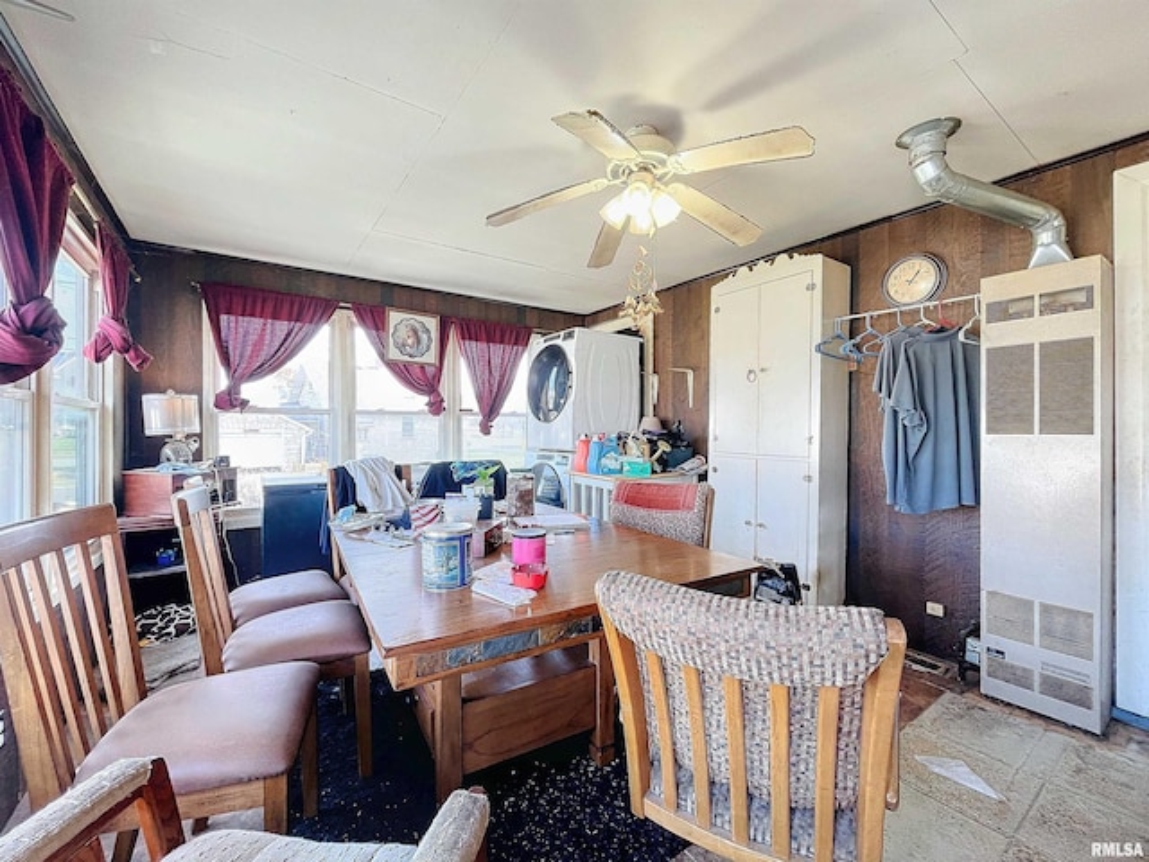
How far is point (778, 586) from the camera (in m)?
2.176
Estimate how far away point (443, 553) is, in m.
1.338
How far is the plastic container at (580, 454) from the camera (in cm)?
394.7
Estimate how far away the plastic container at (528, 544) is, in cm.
141.2
